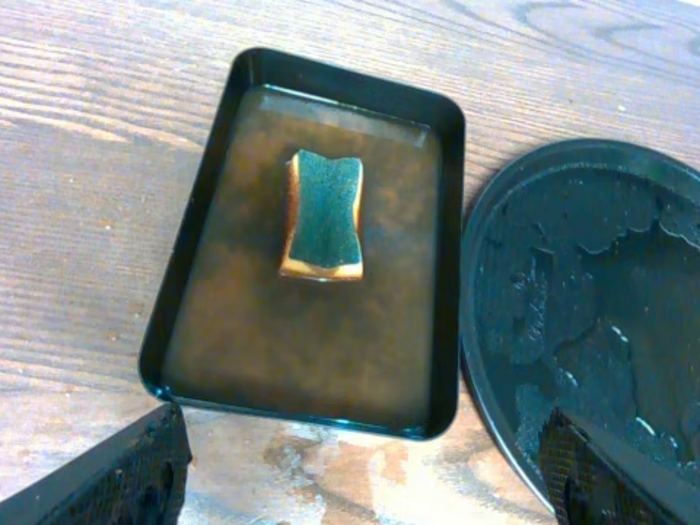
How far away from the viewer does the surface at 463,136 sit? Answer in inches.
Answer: The camera is 14.5 in from the surface at 463,136.
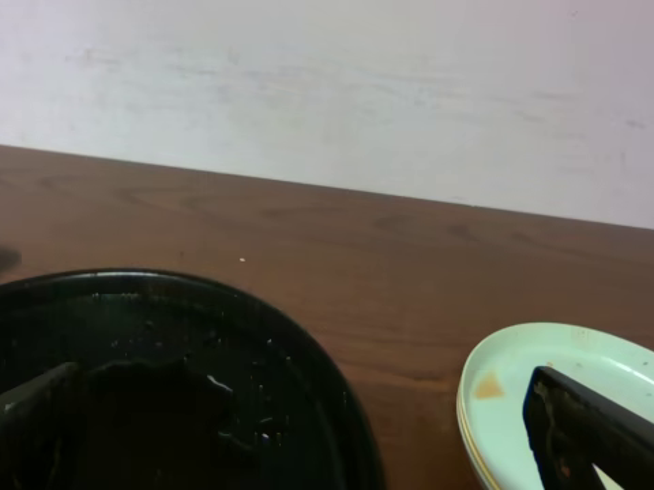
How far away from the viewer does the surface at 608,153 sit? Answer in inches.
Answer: The camera is 22.7 in from the surface at 608,153.
